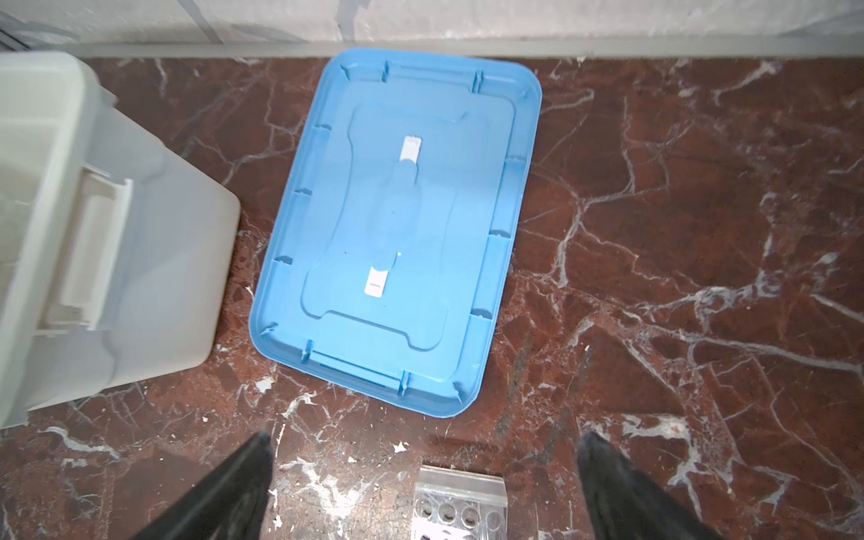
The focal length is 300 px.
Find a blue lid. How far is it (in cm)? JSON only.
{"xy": [376, 304], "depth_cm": 31.3}
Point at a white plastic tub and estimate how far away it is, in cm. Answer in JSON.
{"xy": [118, 223], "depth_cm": 20.6}
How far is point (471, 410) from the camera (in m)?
0.286
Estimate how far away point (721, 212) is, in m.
0.274
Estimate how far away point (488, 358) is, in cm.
29.0
